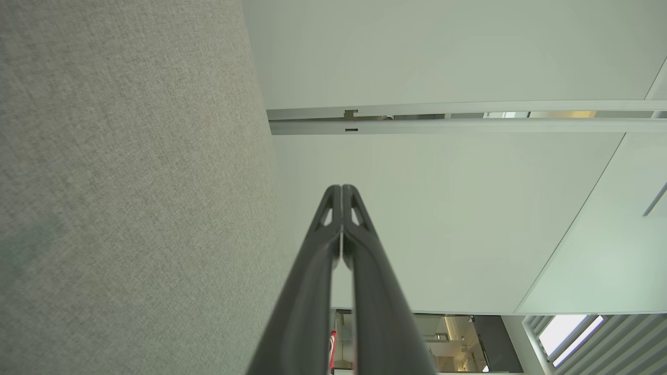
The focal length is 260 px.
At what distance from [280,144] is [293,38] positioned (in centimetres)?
29.0

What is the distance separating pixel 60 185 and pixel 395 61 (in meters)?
0.626

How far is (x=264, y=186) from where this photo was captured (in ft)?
1.198

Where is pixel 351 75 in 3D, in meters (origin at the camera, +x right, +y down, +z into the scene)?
(0.040, -0.254, 0.625)

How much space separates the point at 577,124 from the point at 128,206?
3.072ft

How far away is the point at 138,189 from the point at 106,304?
69mm

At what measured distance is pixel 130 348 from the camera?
0.151 meters

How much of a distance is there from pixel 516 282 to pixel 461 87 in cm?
92.5

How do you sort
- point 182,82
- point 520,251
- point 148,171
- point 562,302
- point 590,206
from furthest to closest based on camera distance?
point 562,302, point 520,251, point 590,206, point 182,82, point 148,171

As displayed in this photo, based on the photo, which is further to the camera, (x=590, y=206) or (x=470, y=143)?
(x=590, y=206)

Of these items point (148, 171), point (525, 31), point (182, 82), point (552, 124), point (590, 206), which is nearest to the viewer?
point (148, 171)

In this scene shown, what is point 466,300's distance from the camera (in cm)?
115.3

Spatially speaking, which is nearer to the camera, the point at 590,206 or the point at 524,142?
the point at 524,142

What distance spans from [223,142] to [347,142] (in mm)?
508

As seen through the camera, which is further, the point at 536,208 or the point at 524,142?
the point at 536,208

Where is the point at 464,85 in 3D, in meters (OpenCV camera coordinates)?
(0.317, -0.230, 0.622)

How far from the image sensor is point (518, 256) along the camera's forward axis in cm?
96.7

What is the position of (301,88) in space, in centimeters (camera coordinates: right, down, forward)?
(-8.7, -23.1, 65.1)

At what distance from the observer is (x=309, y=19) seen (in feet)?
1.835

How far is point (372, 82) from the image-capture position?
24.86 inches

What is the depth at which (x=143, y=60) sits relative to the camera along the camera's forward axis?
16.2 cm

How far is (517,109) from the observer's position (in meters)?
0.649

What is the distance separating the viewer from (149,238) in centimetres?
16.8
